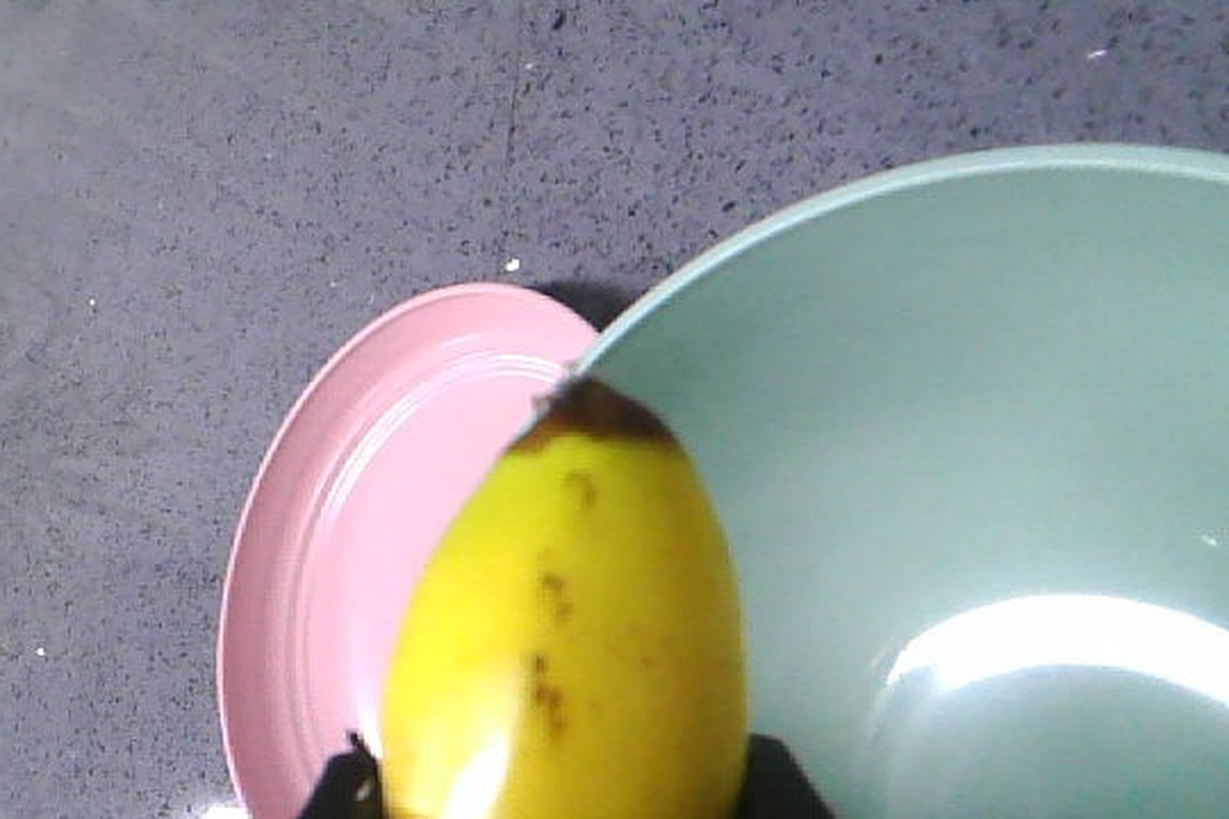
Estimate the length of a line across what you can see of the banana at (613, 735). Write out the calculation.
Actual size ≈ 3.2 cm
Edges: (381, 735), (747, 735)
Size in the image = 747 − 381 = 366 px
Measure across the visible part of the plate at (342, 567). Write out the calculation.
Actual size ≈ 18.7 cm
Edges: (228, 764), (491, 286)
Size in the image = √((491 − 228)² + (764 − 286)²) = 546 px
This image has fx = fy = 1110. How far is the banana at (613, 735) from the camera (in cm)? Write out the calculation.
Distance = focal length × actual size / size in the image = 1110 × 3.2 / 366 = 9.7 cm
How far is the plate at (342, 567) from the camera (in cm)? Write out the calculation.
Distance = focal length × actual size / size in the image = 1110 × 18.7 / 546 = 38.0 cm
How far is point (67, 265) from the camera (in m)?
0.665
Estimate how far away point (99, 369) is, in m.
0.603
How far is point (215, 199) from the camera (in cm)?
54.9
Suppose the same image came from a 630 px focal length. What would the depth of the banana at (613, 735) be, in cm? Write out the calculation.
Distance = focal length × actual size / size in the image = 630 × 3.2 / 366 = 5.5 cm
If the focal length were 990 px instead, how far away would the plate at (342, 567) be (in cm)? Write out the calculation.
Distance = focal length × actual size / size in the image = 990 × 18.7 / 546 = 33.9 cm
